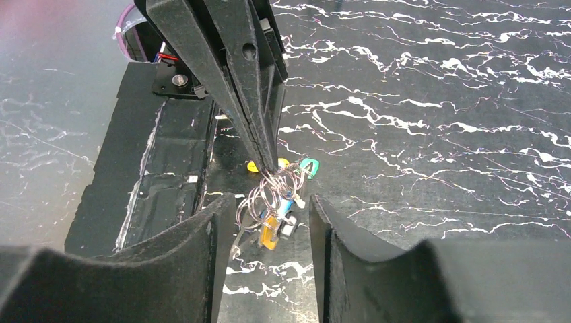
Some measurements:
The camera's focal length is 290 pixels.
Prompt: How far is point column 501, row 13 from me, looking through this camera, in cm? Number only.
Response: 54.5

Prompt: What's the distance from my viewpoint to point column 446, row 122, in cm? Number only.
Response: 40.8

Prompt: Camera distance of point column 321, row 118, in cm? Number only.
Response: 39.0

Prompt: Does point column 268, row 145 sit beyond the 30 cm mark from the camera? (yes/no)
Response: no

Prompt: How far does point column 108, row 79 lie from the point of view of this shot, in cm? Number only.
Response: 38.8

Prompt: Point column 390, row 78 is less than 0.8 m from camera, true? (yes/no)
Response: yes

